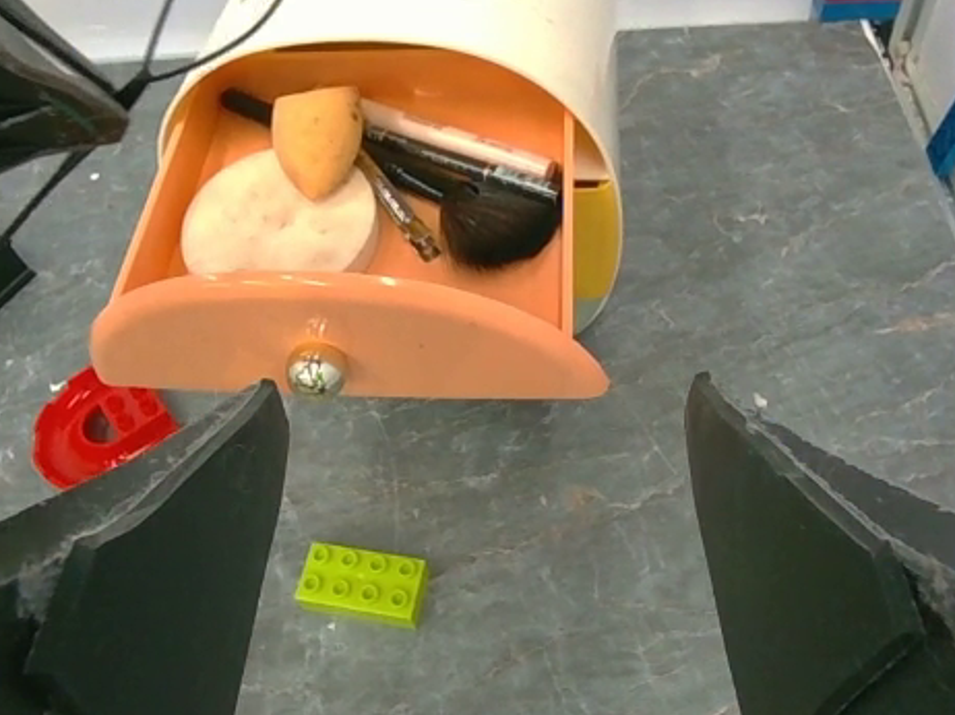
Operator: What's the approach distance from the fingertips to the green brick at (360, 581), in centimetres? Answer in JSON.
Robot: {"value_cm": 9.9}
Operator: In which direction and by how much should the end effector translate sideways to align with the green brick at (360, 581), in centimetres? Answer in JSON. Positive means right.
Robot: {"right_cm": -6.8}
